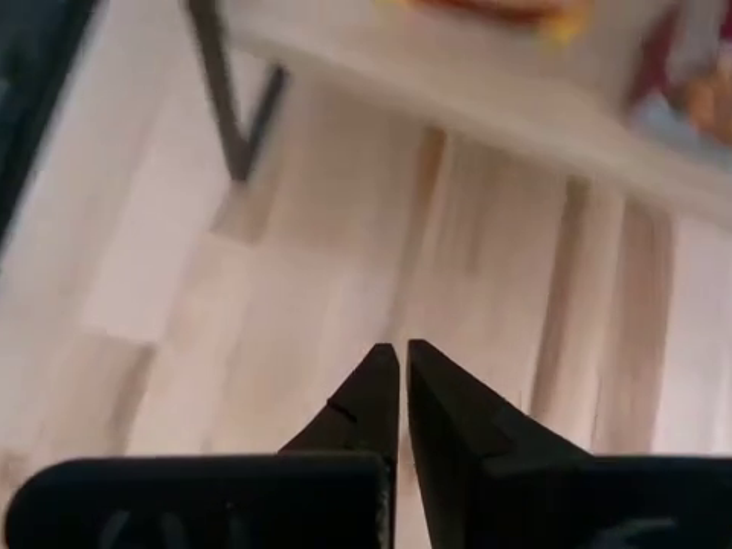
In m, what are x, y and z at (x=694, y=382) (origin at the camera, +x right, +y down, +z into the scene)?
(0.219, 0.072, 0.329)

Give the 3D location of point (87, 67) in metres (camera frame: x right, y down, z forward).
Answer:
(-0.168, -0.125, 0.294)

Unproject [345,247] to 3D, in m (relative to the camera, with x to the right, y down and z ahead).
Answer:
(-0.013, -0.016, 0.303)

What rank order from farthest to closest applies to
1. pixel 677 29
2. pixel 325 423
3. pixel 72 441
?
1. pixel 72 441
2. pixel 677 29
3. pixel 325 423

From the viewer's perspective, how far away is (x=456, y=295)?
0.31 m

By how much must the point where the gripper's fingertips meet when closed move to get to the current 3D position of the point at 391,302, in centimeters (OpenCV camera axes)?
(0.6, -0.2, 19.3)

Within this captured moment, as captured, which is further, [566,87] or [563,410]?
[563,410]

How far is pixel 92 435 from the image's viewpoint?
0.26m

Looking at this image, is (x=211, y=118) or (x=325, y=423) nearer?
(x=325, y=423)

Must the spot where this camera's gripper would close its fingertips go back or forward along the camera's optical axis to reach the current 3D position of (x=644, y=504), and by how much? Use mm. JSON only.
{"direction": "back", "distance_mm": 73}

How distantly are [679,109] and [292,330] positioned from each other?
212mm

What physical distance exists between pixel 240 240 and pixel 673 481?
277mm

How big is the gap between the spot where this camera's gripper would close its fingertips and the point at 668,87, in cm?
12.0

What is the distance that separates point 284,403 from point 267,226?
0.10 meters

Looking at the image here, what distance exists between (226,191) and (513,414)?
25.8 centimetres

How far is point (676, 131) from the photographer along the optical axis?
0.545 ft

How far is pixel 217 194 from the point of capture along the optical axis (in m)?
0.29

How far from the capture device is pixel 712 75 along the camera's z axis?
0.461ft

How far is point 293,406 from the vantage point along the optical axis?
282mm

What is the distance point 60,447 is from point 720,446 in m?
0.40

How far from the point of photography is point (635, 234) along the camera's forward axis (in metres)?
0.34

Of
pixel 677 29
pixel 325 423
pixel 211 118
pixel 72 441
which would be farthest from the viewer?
pixel 211 118

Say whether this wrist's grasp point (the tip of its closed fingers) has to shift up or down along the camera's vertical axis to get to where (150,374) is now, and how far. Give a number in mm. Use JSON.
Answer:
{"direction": "down", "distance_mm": 36}

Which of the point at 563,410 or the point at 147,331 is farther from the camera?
the point at 563,410

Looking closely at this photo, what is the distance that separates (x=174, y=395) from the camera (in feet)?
0.89

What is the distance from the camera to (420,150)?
12.72 inches
